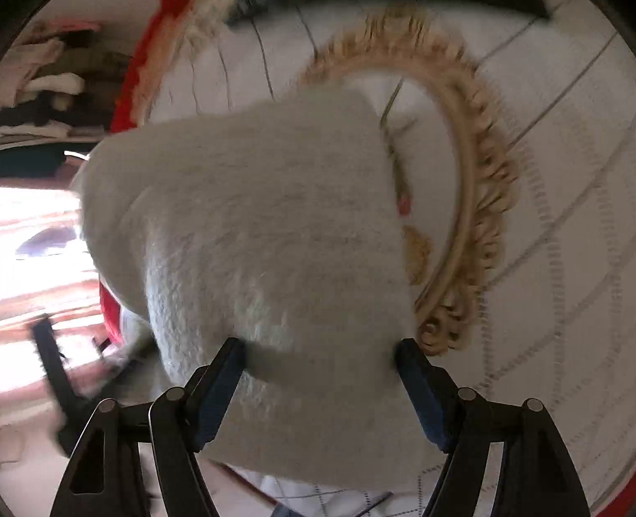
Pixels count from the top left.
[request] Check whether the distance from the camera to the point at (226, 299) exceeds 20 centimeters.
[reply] No
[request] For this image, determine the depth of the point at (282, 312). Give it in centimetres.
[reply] 10.5
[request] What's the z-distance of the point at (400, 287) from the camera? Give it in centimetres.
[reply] 10.6
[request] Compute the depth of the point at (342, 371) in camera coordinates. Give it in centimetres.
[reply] 10.1
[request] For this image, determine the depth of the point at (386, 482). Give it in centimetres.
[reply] 9.7
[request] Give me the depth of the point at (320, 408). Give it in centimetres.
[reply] 10.2
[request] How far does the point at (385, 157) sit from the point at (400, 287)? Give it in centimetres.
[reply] 6.2
